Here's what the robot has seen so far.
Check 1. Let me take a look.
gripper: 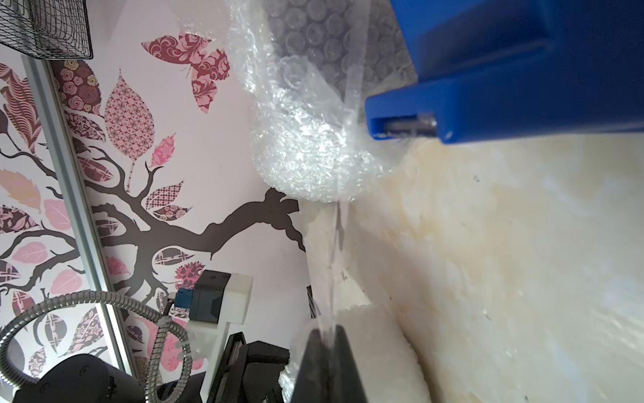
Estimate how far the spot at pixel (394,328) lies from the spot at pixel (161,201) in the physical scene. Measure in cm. About 60.7 cm.
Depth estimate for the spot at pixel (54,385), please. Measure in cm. About 23.5 cm.
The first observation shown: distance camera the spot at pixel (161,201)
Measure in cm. About 68.8 cm.
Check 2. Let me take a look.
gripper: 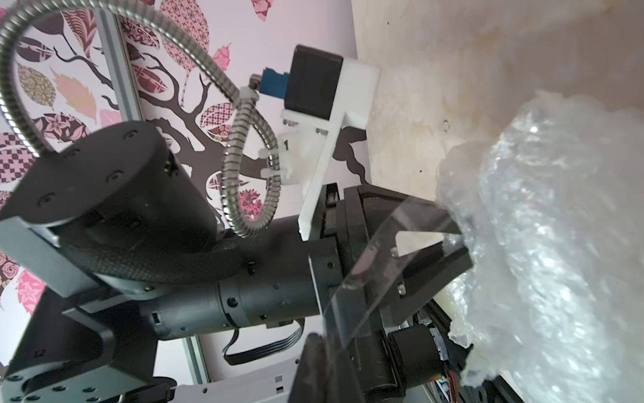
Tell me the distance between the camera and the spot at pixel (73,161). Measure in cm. About 13.8 cm.
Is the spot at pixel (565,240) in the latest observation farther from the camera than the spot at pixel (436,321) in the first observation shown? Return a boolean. False
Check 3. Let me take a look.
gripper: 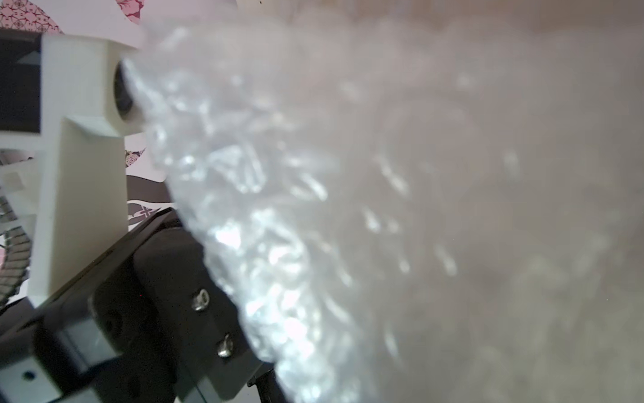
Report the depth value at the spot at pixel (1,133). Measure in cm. About 10.0 cm.
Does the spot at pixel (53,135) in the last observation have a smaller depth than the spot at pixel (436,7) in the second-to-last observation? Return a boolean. True
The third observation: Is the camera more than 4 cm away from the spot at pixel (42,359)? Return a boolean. True
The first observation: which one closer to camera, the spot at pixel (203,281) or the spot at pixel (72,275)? The spot at pixel (203,281).
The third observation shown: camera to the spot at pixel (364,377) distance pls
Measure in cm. About 7.1 cm.
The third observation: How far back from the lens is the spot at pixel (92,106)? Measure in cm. About 10.0 cm.
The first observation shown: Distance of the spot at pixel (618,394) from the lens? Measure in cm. About 10.7 cm.
